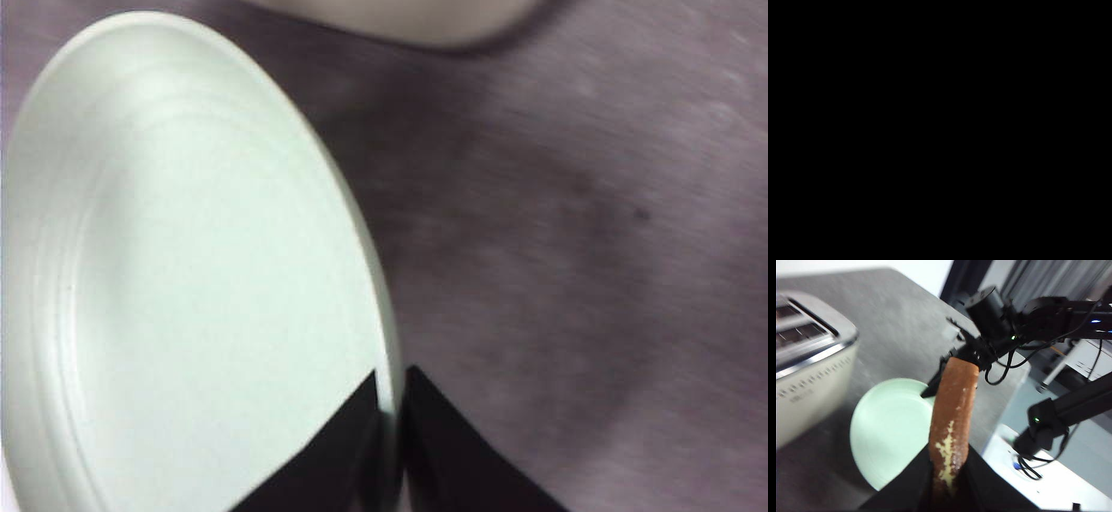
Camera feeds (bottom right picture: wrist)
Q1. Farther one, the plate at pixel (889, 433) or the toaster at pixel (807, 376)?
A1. plate

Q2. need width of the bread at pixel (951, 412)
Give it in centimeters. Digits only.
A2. 1.4

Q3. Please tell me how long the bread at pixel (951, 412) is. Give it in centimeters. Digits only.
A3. 5.3

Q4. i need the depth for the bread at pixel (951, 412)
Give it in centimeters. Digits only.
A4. 8.4

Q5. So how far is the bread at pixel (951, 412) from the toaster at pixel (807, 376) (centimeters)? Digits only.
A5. 29.9

